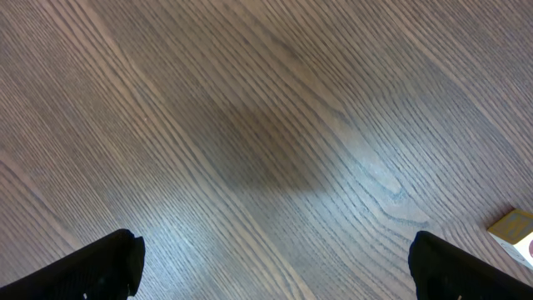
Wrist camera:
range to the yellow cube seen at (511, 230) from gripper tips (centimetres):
22.6
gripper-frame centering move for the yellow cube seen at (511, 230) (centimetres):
right: 19.2, down: 7.7
